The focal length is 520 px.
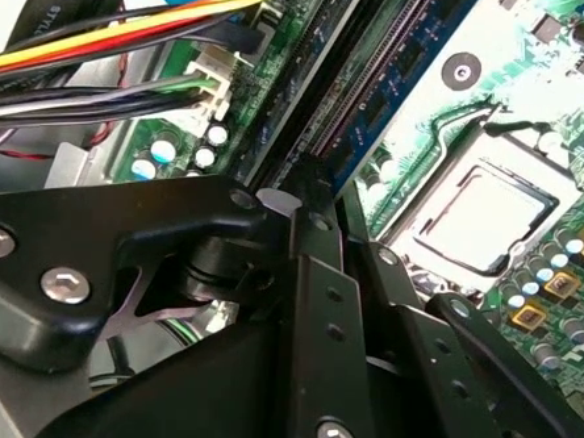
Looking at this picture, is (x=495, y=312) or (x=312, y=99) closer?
(x=312, y=99)

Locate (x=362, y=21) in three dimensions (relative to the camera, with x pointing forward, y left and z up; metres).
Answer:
(0.146, -0.019, 0.055)

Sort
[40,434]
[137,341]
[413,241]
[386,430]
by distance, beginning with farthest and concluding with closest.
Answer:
[137,341] > [413,241] > [386,430] > [40,434]

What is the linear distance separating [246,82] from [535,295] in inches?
5.40

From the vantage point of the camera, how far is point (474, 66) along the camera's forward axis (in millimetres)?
158

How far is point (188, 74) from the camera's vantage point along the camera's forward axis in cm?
13.3

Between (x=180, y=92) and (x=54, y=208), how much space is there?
2.18 inches

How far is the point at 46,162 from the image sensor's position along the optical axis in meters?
0.19

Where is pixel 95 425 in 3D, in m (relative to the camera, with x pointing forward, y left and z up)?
(0.062, 0.024, -0.025)

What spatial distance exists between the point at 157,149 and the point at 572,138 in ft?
0.44

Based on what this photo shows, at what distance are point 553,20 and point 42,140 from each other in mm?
171

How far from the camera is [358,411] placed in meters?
0.07

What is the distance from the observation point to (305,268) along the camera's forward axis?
100 mm

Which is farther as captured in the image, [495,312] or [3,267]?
[495,312]

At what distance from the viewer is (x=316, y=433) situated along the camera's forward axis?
66mm

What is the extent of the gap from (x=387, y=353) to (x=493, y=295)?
0.12 meters

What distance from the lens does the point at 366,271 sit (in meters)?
0.13

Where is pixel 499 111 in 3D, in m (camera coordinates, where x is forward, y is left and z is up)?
(0.163, -0.064, 0.034)

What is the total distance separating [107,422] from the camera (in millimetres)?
62

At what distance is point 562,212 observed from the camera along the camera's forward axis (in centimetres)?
18.0

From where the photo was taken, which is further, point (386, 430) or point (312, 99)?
point (312, 99)

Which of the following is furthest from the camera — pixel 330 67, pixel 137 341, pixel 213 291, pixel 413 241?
pixel 137 341

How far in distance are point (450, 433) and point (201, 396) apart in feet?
0.12
